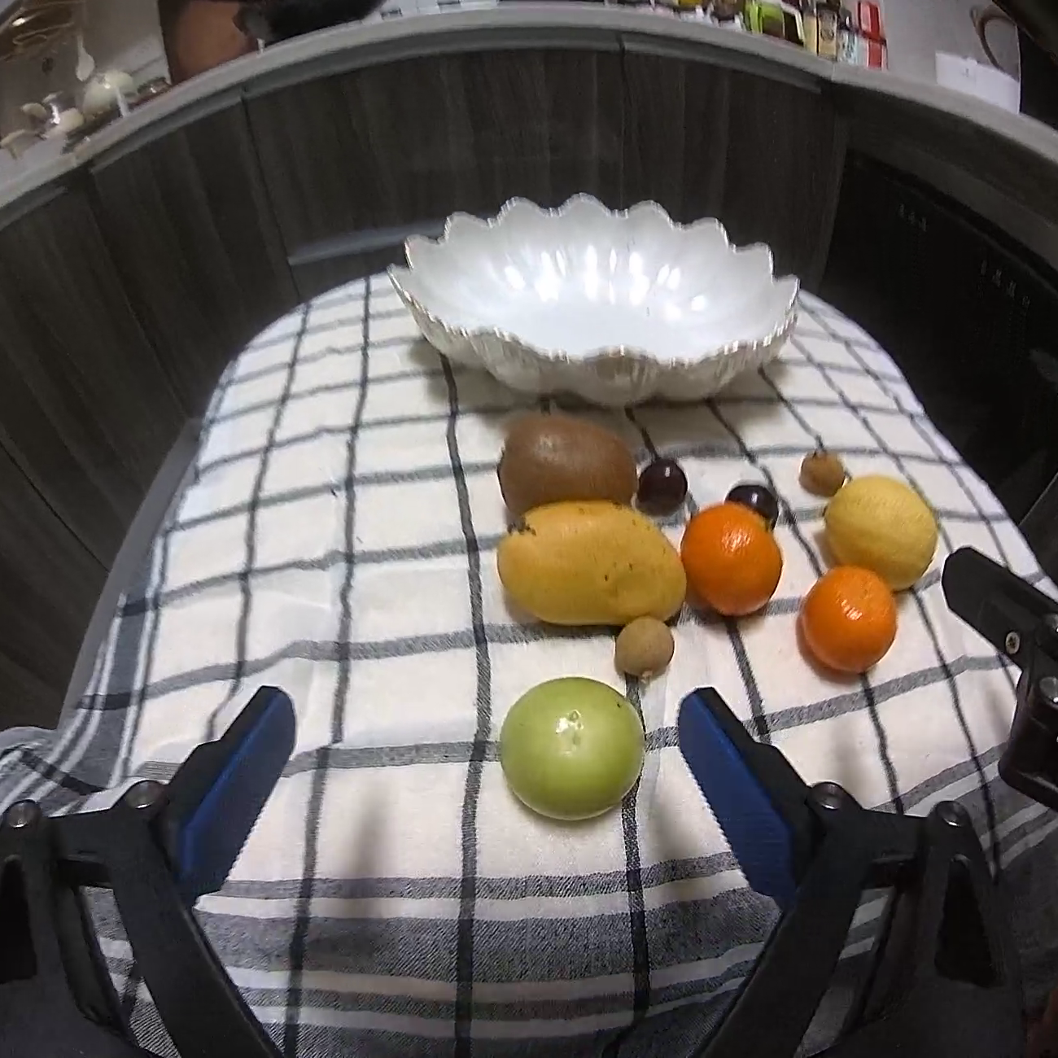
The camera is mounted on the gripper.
### With a close-up lens at one fixed working distance, which of the small brown fruit located at [646, 644] or the mango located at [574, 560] would take more scanning to image completely?
The mango

### Sorting items by how far they are from the camera, farthest first, does the green round fruit located at [570, 740] come after the kiwi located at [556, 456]?
Yes

### To describe the mango compared to the small brown fruit located at [646, 644] in real life, which word is accurate, smaller or bigger?
Bigger

